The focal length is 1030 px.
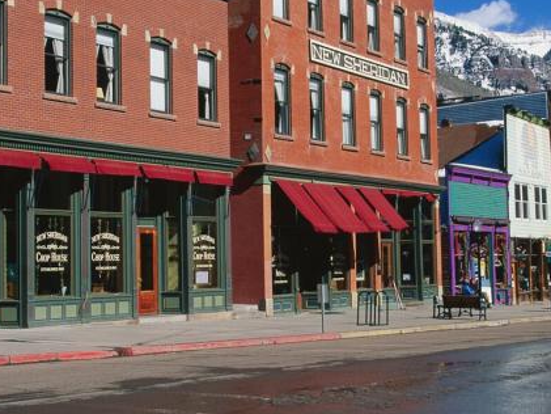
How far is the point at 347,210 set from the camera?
34.7m

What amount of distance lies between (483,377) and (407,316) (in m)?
19.4

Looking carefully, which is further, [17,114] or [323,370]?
[17,114]

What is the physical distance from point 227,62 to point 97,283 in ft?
27.7

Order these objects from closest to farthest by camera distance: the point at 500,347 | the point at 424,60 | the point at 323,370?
the point at 323,370
the point at 500,347
the point at 424,60

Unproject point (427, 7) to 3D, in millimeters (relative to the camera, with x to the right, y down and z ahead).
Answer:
(6305, -8286, 42584)

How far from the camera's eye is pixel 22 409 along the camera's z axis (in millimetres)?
11430

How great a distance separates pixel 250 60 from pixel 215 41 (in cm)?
192

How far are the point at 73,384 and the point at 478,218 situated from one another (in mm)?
35256

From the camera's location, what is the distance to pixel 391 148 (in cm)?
3945

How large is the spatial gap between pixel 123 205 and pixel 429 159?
18.7m

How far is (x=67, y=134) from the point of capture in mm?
24989

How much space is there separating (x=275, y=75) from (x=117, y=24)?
724cm

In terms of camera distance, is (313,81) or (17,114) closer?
(17,114)

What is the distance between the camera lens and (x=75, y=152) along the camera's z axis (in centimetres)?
2510

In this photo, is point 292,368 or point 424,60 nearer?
point 292,368

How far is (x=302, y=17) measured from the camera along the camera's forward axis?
34.1 metres

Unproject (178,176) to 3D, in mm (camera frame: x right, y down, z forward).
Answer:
(-2621, -839, 28109)

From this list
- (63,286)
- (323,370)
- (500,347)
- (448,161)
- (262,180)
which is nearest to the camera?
(323,370)

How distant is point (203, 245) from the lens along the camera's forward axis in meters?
29.9

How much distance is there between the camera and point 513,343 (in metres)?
22.2

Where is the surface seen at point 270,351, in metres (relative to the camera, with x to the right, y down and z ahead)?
(-0.10, 2.89, 20.74)

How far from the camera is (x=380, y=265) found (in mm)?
38537
